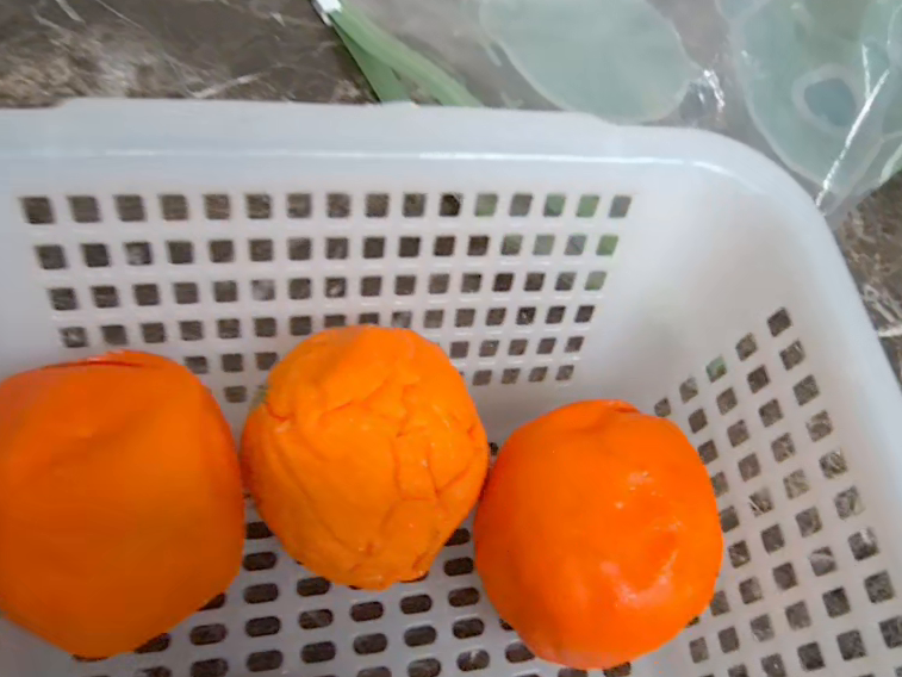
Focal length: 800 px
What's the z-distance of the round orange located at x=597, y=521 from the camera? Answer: Its depth is about 211 millimeters.
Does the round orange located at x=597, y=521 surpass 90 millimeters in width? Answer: no
